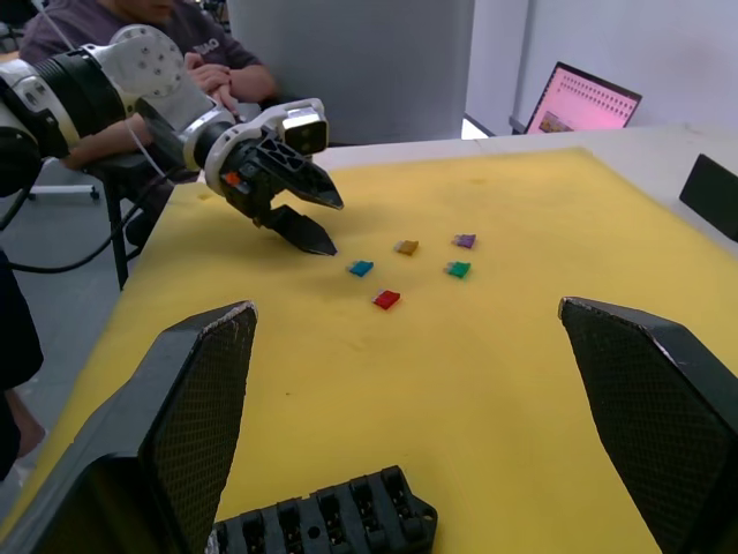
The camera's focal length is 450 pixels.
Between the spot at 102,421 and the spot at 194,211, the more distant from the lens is the spot at 194,211.
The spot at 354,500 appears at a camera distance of 19.2 centimeters.
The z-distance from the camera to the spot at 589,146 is 63.6 centimeters.
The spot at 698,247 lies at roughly 39.7 centimeters from the camera.
